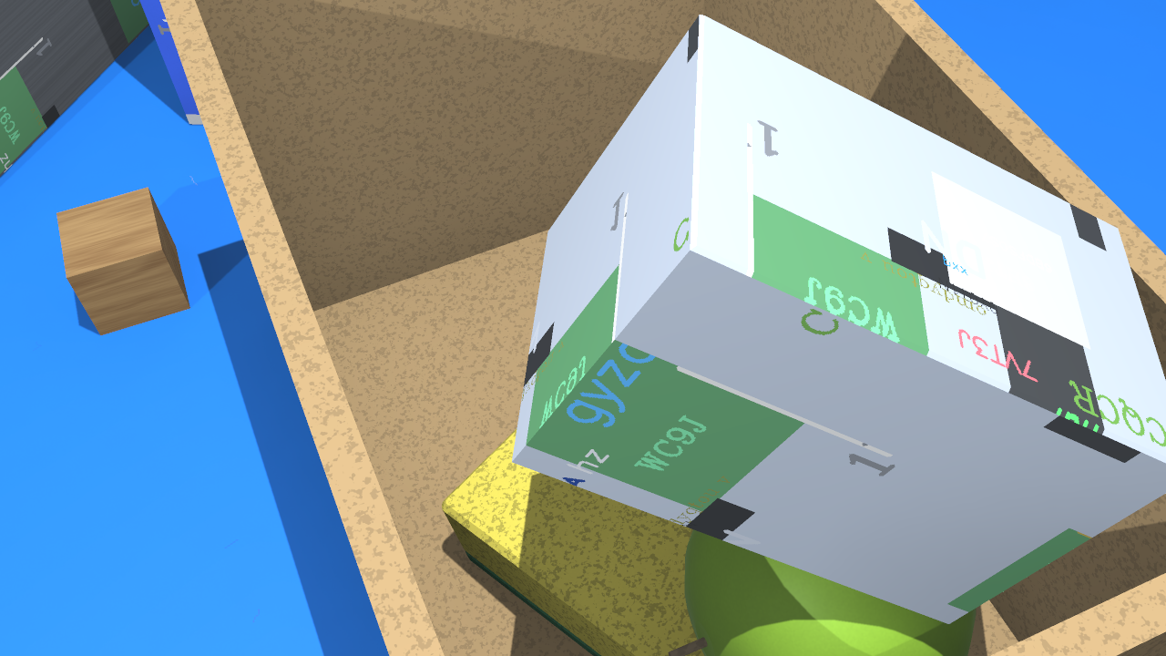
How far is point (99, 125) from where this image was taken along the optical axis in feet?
1.899

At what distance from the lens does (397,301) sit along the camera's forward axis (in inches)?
19.72

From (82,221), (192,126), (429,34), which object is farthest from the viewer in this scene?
(192,126)

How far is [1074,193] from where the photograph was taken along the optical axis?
0.298 metres

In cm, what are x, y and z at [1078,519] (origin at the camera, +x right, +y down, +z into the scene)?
(10.1, 3.9, 24.4)

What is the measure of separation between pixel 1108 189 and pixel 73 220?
1.450 feet

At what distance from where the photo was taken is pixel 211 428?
469mm

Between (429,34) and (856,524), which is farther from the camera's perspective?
(429,34)

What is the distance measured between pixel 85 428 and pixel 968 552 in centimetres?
35.2

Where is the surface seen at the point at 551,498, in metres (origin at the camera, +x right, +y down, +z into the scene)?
(-0.010, 0.056, 0.394)

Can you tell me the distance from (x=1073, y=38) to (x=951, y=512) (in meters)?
0.423

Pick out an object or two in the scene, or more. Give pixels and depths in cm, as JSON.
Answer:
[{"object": "block", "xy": [122, 261], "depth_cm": 47.4}]

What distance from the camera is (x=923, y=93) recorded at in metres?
0.340

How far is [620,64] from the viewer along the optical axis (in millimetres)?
467

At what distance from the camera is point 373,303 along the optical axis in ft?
1.642

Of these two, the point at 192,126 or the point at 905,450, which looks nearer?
the point at 905,450

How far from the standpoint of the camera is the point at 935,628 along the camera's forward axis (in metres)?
0.289

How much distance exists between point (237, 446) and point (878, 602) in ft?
0.894
